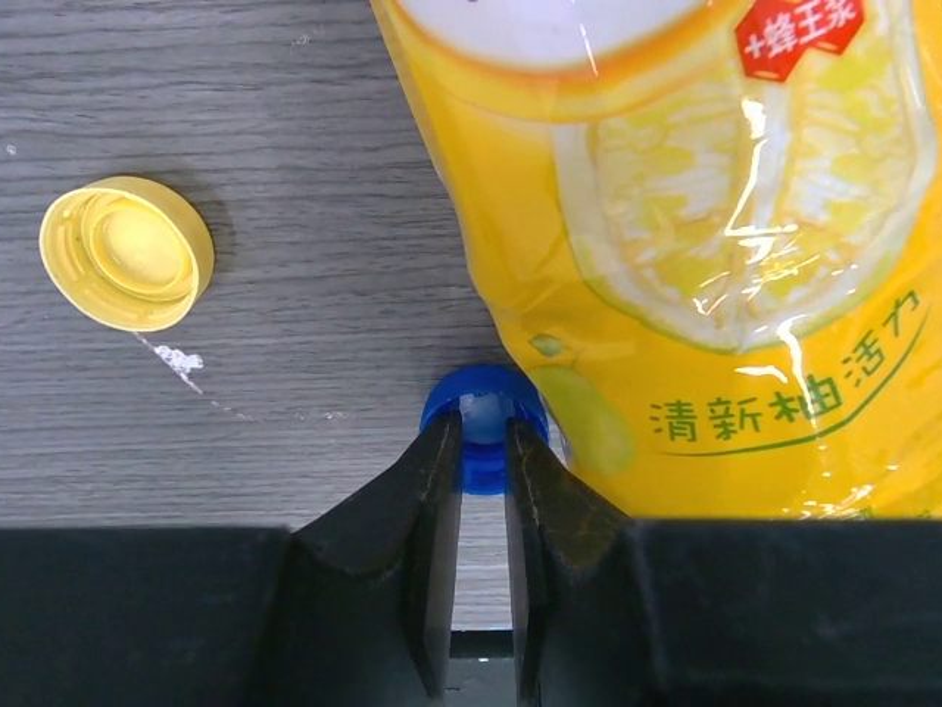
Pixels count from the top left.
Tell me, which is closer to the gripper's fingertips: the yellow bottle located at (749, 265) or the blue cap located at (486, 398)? the blue cap
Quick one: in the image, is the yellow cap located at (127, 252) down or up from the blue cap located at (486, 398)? up
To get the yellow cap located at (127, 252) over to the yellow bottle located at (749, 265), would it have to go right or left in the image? right
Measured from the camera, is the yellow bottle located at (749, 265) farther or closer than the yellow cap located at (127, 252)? closer
